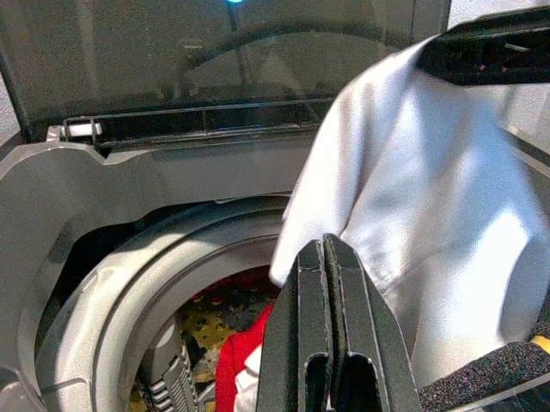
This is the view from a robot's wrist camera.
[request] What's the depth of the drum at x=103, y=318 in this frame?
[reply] About 0.332 m
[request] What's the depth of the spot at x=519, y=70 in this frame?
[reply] About 0.144 m
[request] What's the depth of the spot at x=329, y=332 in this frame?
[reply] About 0.073 m
